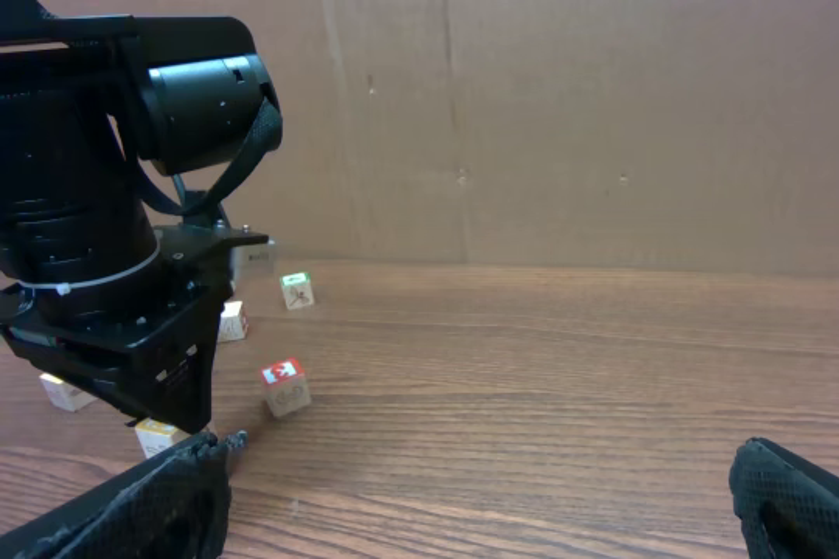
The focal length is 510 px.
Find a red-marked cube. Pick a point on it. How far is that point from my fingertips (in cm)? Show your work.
Where the fingertips would meet: pixel (491, 462), depth: about 9.5 cm
Red-marked cube: pixel (285, 381), depth: about 39.3 cm
Ahead = object depth - fingertip depth = 39.3 - 9.5 = 29.8 cm
Right of the fingertips: about -16.2 cm
Down from the fingertips: about 4.6 cm
Total distance = sqrt(ahead^2 + right^2 + down^2) = sqrt(29.8^2 + (-16.2)^2 + 4.6^2) = 34.2 cm
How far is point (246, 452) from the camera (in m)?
0.36
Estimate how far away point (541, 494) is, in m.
0.32
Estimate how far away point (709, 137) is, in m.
0.53
